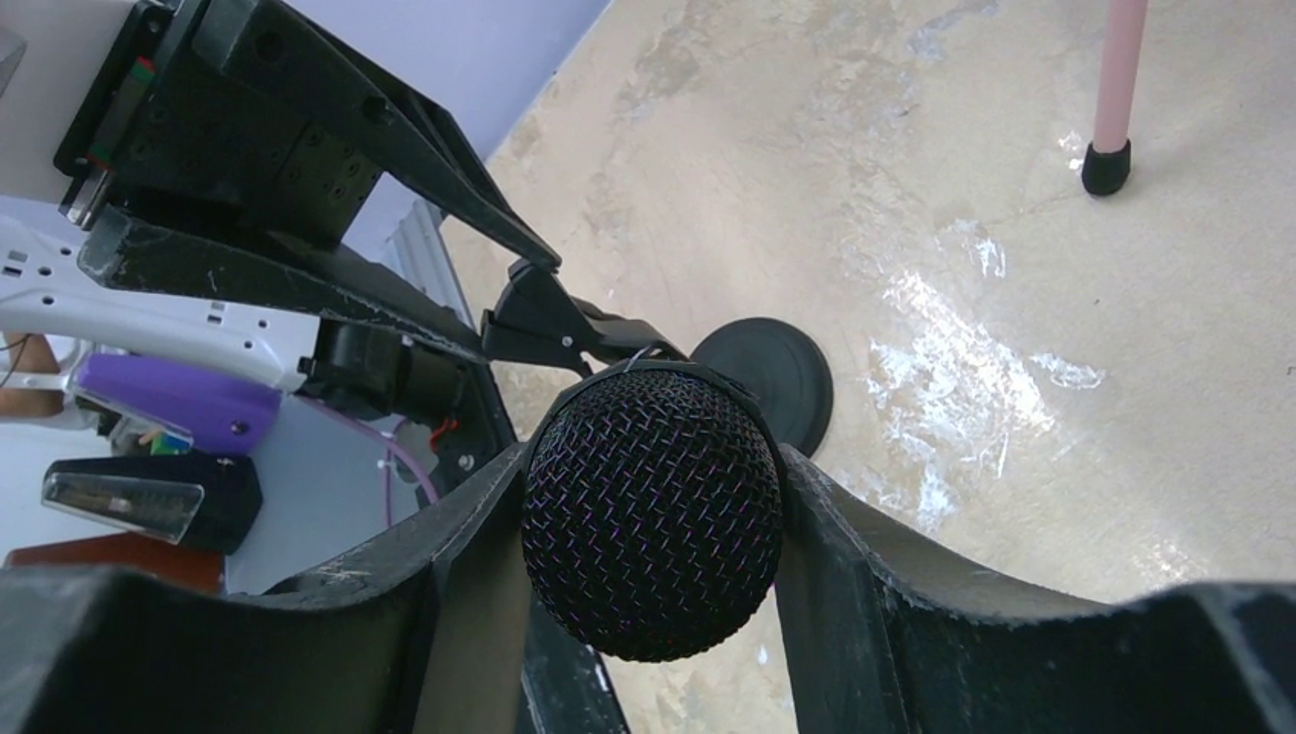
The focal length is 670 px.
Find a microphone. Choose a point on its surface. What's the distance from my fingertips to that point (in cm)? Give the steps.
Where the fingertips would meet: at (651, 494), depth ≈ 14.8 cm
Microphone: at (654, 473), depth ≈ 10.4 cm
Forward = object depth - fingertip depth = 10.4 - 14.8 = -4.4 cm
Right of the fingertips ≈ 0.1 cm
Down from the fingertips ≈ -1.1 cm
Straight-line distance = √(forward² + right² + down²) = √((-4.4)² + 0.1² + (-1.1)²) = 4.5 cm
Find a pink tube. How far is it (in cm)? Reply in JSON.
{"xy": [1117, 103], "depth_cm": 29.0}
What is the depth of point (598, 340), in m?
0.262
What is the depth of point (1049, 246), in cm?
34.0
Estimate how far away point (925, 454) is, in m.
0.351
